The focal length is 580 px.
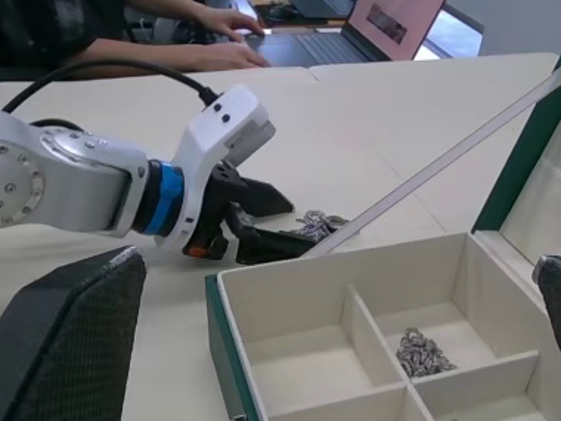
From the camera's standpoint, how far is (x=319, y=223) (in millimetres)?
438

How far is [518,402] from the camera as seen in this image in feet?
1.00

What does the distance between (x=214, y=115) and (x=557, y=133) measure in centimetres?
20.4

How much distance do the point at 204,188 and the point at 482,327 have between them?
7.47 inches

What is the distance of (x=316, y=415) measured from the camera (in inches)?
10.60

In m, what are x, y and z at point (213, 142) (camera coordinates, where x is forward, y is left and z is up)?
(0.355, 0.041, 0.041)

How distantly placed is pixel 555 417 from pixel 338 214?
216mm

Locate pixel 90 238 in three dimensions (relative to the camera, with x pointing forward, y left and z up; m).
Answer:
(0.420, 0.136, -0.020)

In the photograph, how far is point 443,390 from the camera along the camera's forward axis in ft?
0.94

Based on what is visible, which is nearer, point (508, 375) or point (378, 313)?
point (508, 375)

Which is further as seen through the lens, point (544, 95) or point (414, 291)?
point (414, 291)

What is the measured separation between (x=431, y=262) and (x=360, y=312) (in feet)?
0.20

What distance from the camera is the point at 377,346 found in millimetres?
306

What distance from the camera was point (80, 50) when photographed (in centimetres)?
96.3

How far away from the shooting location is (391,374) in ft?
0.95

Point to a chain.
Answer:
(421,349)

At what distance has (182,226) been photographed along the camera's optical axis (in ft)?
1.20
